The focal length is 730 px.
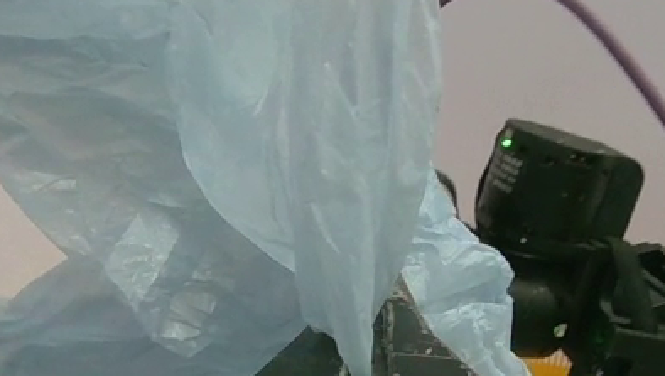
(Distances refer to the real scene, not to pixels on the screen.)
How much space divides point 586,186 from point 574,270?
4.6cm

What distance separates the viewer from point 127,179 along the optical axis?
0.15 metres

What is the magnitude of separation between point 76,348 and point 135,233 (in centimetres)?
3.0

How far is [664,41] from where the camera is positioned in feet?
2.46

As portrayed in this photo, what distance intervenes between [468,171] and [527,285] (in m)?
0.56

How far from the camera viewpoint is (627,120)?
31.32 inches

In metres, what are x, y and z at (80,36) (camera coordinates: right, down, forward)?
(-0.049, -0.029, 0.144)

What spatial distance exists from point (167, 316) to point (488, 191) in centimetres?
23.5

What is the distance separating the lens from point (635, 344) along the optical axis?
34.4 cm

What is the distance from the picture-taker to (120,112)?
0.15 meters

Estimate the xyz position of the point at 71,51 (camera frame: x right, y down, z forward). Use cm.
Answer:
(-5.1, -2.7, 14.4)

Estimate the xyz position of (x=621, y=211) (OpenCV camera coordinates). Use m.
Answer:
(0.142, 0.012, 0.350)

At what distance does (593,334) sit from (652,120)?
507 millimetres

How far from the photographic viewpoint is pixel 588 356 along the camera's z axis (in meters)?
0.36

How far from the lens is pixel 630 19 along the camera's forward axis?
76.1cm

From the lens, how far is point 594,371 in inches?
13.86

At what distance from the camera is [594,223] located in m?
0.34
